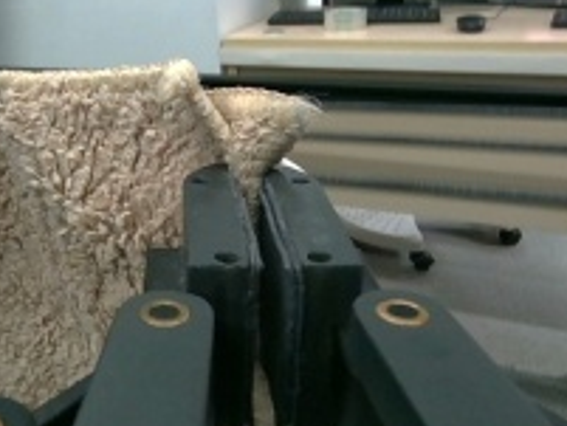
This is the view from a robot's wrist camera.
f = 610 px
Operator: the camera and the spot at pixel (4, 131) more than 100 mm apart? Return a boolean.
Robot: true
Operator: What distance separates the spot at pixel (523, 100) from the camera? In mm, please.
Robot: Somewhere near 1014 mm.
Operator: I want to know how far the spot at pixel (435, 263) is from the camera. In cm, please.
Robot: 194.3 cm, roughly.
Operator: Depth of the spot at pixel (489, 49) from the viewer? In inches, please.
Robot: I'd say 50.8 in.
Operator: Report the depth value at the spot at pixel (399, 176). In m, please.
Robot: Depth: 1.489 m.
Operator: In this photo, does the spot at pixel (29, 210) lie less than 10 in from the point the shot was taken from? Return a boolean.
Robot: true
